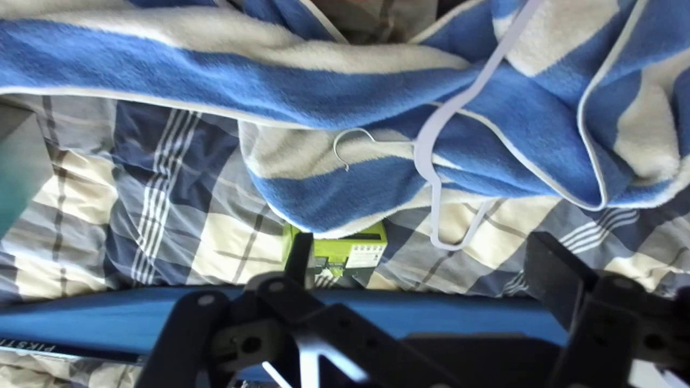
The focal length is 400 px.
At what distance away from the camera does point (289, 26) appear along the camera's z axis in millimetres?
376

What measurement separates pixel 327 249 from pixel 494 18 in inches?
12.73

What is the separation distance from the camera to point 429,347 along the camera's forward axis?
92 mm

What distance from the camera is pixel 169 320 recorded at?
0.324 ft

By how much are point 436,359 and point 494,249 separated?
58.3 centimetres

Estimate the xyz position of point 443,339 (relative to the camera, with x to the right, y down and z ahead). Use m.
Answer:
(0.023, 0.035, 0.097)

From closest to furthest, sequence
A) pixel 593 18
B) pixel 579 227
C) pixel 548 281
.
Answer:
pixel 548 281 < pixel 593 18 < pixel 579 227

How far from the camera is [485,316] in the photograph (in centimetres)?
73.8

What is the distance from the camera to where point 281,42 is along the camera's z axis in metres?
0.350

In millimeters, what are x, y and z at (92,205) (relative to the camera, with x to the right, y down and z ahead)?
(-368, 12, 569)

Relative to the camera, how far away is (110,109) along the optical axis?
1.485ft

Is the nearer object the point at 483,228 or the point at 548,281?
the point at 548,281

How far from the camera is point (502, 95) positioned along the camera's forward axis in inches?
16.27

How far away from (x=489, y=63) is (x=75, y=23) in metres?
0.371

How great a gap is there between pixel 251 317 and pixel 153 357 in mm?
29

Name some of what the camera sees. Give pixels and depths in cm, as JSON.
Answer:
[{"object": "green box", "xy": [339, 246], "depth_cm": 52.0}]

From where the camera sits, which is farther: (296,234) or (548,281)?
(296,234)

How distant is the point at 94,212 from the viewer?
579mm
